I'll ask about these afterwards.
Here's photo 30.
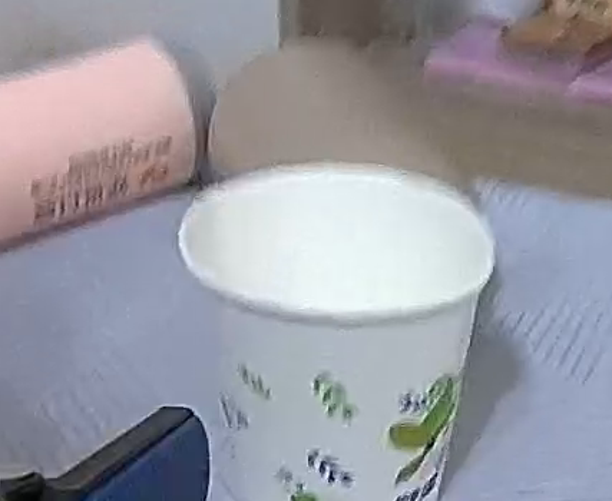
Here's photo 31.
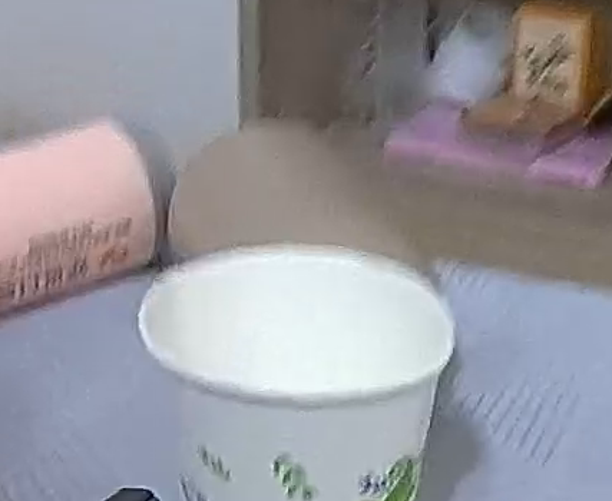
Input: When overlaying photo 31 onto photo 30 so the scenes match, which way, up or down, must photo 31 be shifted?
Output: up
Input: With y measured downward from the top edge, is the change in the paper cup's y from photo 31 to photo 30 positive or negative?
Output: negative
